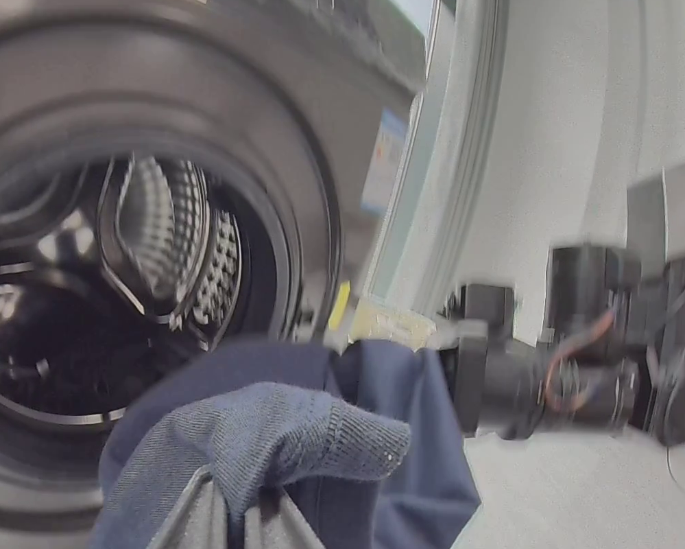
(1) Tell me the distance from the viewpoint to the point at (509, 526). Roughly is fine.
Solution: 79cm from the camera.
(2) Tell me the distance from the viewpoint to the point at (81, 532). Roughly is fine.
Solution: 24cm from the camera.
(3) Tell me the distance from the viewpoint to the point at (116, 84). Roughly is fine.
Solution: 17cm from the camera.
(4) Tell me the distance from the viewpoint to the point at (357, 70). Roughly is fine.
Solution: 32cm from the camera.
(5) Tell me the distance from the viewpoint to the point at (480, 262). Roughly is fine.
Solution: 250cm from the camera.
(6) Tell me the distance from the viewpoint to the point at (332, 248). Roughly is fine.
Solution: 39cm from the camera.
